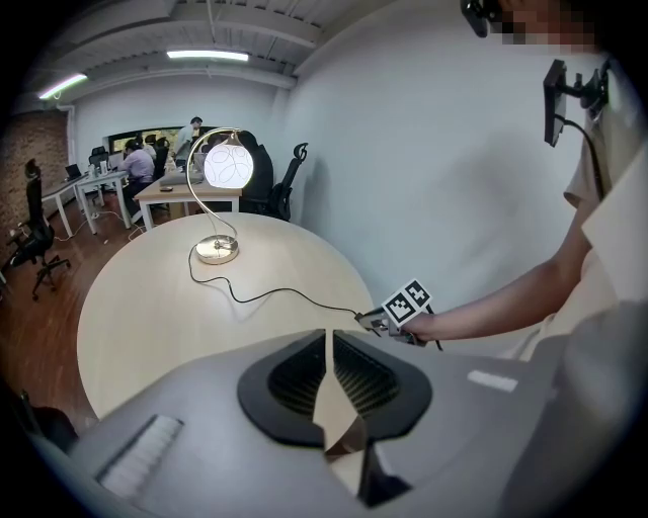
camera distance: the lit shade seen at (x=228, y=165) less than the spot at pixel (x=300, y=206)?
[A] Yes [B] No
[A]

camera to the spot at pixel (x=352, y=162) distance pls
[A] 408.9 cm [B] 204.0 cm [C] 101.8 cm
[C]

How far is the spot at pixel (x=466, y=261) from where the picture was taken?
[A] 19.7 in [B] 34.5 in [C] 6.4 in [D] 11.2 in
[A]

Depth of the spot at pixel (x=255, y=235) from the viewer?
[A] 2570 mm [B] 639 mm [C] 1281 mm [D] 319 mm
[B]

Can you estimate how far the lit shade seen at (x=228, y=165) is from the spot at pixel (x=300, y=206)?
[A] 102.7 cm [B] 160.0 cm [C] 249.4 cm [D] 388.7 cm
[B]

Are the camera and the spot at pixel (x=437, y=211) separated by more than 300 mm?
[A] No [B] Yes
[B]

